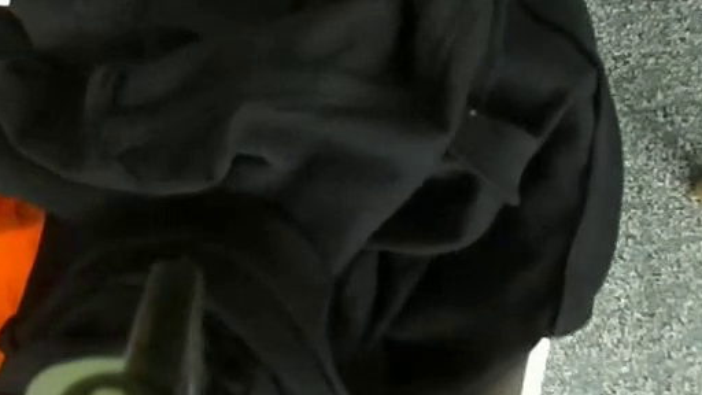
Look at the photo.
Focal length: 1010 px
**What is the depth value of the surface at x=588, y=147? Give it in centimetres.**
35.1 cm.

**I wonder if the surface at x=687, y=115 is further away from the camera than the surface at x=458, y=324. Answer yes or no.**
Yes.

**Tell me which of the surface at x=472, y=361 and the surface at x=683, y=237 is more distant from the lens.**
The surface at x=683, y=237.

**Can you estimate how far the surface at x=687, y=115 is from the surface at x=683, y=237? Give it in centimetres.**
15.4 cm.

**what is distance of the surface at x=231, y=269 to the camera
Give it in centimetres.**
36.5 cm.

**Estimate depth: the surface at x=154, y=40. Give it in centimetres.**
34.4 cm.

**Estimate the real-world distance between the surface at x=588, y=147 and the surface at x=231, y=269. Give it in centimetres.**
13.3 cm.

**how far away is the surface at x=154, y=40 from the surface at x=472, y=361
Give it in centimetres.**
17.4 cm.

